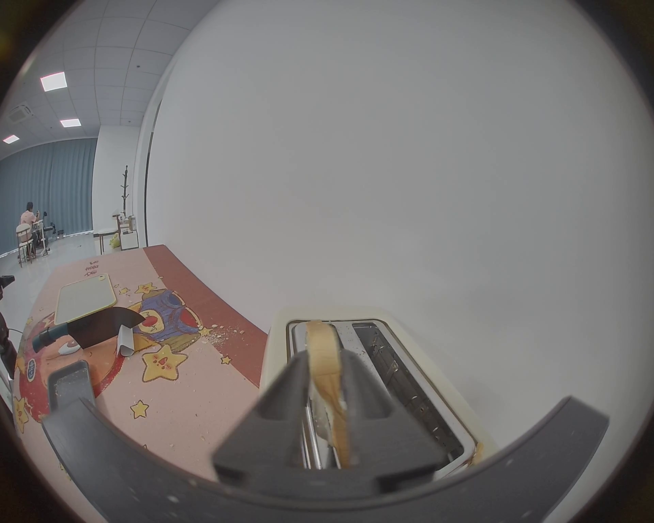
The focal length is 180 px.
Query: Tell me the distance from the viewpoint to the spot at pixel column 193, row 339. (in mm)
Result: 265 mm or so.
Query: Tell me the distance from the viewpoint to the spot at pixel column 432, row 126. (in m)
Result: 0.134 m, roughly.
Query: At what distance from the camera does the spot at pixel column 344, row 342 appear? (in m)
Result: 0.134 m.
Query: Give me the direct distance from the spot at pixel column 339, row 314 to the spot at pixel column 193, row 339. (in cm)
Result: That's roughly 29.3 cm.
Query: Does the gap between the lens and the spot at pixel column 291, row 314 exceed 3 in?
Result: yes
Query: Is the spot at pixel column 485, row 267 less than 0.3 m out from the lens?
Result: yes
